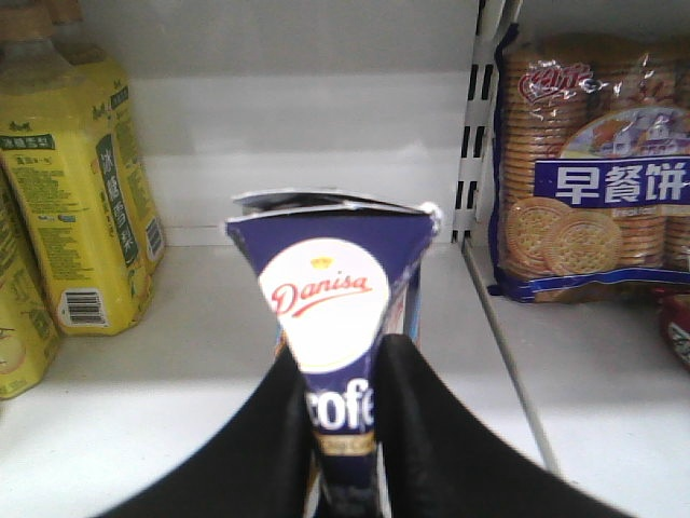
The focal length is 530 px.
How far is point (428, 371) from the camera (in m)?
0.097
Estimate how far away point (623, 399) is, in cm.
31.5
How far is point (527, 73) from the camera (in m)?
0.350
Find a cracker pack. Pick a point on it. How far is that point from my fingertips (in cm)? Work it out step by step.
Where the fingertips would meet: at (344, 373), depth ≈ 12.0 cm
Cracker pack: at (590, 226), depth ≈ 36.4 cm
Ahead = object depth − fingertip depth = 36.4 − 12.0 = 24.4 cm
Right of the fingertips ≈ 16.7 cm
Down from the fingertips ≈ -4.0 cm
Straight-line distance = √(ahead² + right² + down²) = √(24.4² + 16.7² + (-4.0)²) = 29.8 cm
